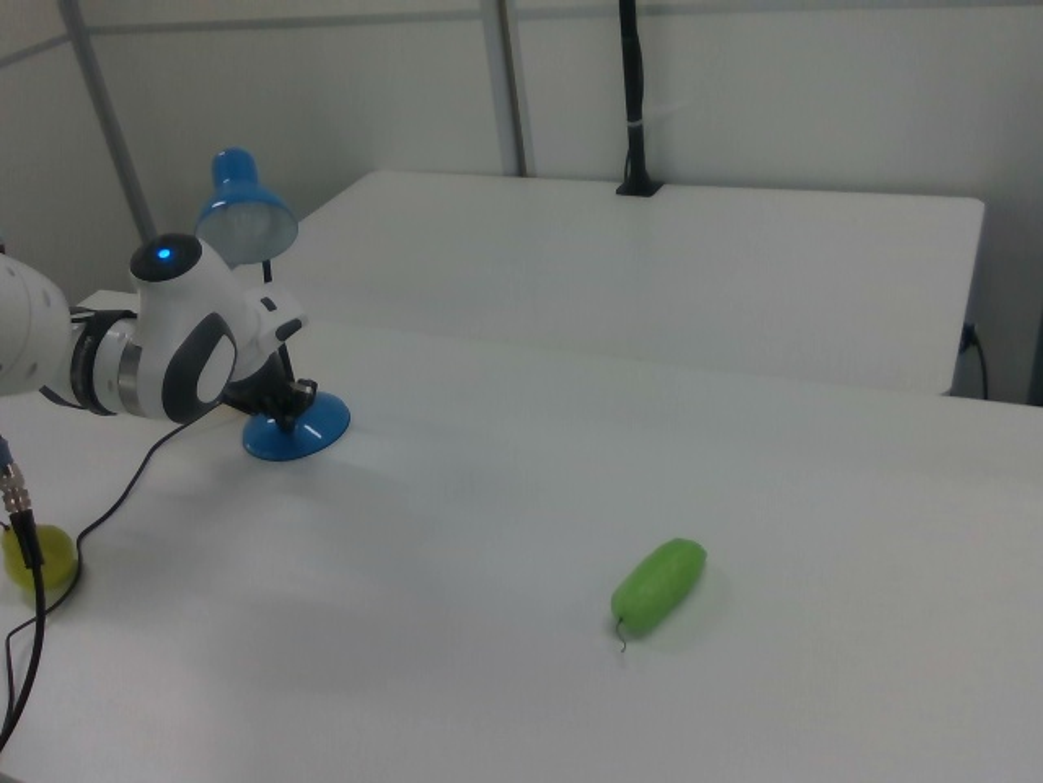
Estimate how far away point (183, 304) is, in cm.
94.6
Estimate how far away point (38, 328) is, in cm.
72.8
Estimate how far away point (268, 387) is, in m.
1.13
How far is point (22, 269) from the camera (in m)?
0.73
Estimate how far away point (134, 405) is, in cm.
94.9
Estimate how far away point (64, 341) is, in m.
0.76
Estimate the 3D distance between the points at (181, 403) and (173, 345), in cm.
5.7
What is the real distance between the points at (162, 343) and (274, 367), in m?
0.20
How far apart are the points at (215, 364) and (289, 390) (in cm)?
19.2
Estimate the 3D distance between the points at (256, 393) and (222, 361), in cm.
14.7
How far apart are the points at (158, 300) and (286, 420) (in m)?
0.32
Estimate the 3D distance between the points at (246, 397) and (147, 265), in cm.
22.3
